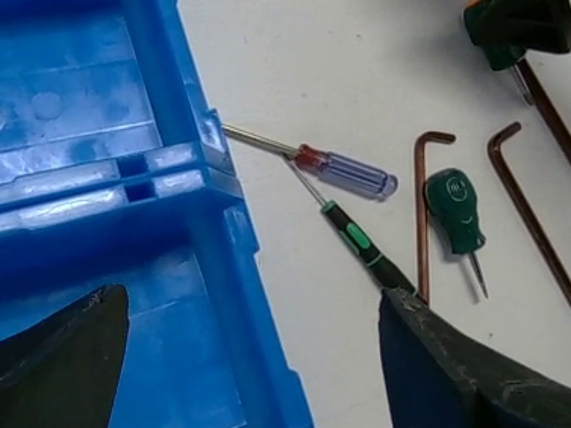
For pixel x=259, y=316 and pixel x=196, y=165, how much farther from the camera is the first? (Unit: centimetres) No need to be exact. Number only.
6

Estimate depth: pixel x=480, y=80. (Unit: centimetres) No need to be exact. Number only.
49

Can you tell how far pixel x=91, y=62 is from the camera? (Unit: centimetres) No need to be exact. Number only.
36

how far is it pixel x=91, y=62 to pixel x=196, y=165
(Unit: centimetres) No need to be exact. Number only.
15

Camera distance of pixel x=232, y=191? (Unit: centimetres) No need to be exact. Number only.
30

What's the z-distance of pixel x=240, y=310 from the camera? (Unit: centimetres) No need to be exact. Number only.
33

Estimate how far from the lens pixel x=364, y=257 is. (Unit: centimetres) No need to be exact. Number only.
40

